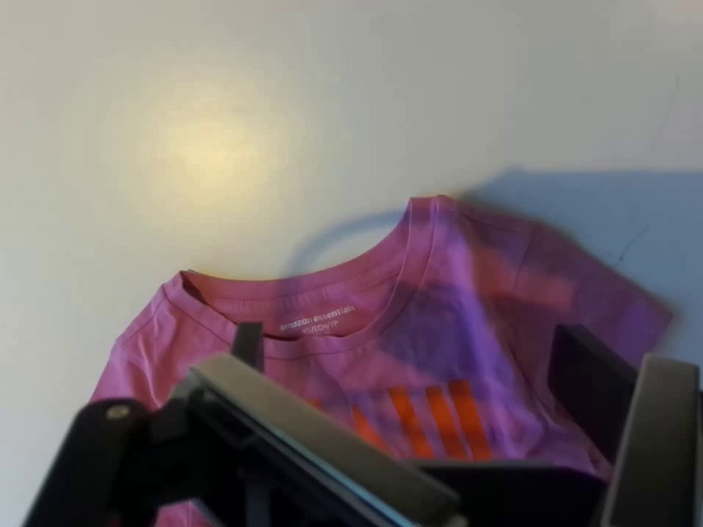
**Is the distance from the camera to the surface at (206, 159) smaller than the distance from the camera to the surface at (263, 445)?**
No.

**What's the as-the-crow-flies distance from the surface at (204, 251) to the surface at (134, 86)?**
Approximately 10.2 cm.

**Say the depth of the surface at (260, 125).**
Approximately 29.9 cm.

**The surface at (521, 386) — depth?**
Approximately 30.8 cm.

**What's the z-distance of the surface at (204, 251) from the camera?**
Approximately 31.1 cm.

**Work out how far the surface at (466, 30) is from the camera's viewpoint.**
Approximately 28.7 cm.

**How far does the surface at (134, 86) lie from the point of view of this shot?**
Approximately 29.8 cm.

